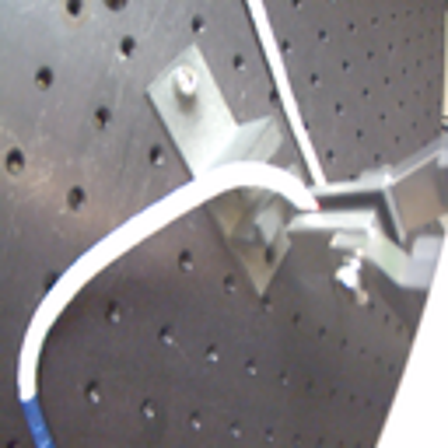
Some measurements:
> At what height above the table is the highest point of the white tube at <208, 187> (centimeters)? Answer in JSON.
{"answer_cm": 4.0}
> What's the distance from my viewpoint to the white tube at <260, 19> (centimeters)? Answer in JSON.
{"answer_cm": 17.2}
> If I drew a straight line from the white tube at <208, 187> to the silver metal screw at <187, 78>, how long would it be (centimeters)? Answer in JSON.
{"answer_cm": 4.3}
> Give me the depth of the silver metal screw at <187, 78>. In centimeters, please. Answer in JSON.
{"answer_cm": 14.2}
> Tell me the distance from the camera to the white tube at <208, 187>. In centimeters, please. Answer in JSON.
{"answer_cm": 11.9}
